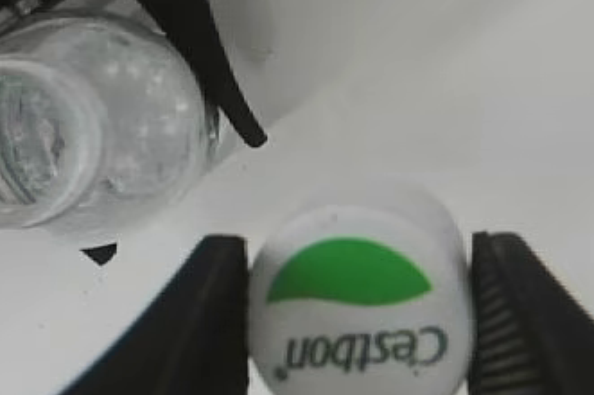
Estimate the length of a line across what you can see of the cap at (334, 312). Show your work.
True size ≈ 2.7 cm
Opposite edges: (248, 312), (472, 312)
Apparent size = 472 − 248 = 224 px
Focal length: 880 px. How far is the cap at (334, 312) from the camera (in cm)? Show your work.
Depth = focal length × true size ÷ apparent size = 880 × 2.7 ÷ 224 = 10.6 cm
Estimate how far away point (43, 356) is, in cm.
32.1
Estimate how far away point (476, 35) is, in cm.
33.0
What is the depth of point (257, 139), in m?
0.29
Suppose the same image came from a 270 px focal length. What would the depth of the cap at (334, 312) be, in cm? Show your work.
Depth = focal length × true size ÷ apparent size = 270 × 2.7 ÷ 224 = 3.3 cm
